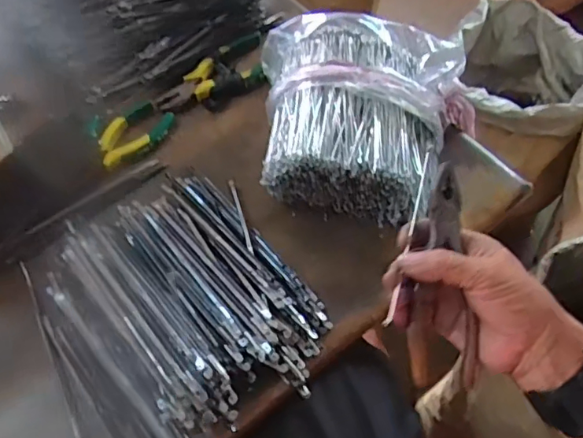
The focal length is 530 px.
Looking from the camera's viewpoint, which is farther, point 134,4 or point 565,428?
point 134,4

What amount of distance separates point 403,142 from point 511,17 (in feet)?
2.284

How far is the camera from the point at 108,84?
24.29 inches

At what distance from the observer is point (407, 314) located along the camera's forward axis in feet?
1.187

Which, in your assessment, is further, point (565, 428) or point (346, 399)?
point (346, 399)

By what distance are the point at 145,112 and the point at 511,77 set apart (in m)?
0.863

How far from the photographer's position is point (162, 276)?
471 mm

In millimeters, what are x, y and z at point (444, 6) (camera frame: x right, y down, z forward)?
(536, -742, 1880)

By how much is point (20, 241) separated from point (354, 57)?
38.0cm

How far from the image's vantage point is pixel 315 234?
0.537 m

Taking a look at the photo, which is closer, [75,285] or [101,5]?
[75,285]

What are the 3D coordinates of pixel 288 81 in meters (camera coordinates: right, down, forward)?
(-0.003, -0.142, 0.561)

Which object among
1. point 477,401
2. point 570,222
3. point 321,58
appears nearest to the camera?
point 321,58

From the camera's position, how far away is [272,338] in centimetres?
43.3

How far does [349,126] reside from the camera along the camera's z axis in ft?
1.645

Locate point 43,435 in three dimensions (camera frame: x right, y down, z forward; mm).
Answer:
(-205, 180, 446)

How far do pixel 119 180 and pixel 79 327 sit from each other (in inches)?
6.38

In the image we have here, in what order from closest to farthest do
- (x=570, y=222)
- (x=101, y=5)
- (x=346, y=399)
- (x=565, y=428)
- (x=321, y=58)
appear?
1. (x=565, y=428)
2. (x=346, y=399)
3. (x=321, y=58)
4. (x=101, y=5)
5. (x=570, y=222)

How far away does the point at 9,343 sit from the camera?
19.19 inches

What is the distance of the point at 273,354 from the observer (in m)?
0.424

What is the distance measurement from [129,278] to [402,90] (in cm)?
30.8

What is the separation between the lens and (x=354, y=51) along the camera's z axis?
550mm

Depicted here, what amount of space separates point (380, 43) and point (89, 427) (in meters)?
0.454
